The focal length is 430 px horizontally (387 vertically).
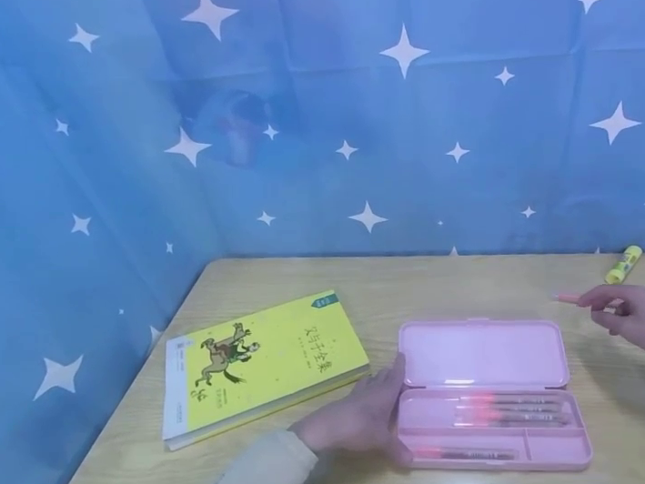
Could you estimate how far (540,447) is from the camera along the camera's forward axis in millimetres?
416

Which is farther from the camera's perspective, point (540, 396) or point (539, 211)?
point (539, 211)

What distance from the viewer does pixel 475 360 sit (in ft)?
1.654

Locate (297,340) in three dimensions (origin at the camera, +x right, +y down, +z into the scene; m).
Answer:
(-0.032, 0.146, 0.592)

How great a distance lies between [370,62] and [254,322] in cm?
42.1

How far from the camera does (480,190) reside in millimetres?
613

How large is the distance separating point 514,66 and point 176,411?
61.0 centimetres

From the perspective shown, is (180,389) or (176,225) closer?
(180,389)

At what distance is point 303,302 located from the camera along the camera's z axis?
658mm

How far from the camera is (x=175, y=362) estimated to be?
0.609m

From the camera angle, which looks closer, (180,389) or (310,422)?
(310,422)

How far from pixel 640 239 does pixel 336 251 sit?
504mm

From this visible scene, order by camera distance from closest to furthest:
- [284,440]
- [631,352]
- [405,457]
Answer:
[284,440] < [405,457] < [631,352]

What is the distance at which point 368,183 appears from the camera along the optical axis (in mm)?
649

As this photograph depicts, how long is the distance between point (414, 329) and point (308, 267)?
267 mm

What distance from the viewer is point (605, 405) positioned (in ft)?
1.485

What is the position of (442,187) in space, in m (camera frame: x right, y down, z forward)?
(0.179, -0.091, 0.625)

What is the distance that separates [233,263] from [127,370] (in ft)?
0.840

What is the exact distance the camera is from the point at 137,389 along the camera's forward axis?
594 mm

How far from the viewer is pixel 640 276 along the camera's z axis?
57.8cm

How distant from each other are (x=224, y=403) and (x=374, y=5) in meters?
0.536

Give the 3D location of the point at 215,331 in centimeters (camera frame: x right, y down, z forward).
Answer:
(-14.7, 14.0, 64.8)

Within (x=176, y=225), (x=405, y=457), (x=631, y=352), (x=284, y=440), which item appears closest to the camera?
(x=284, y=440)
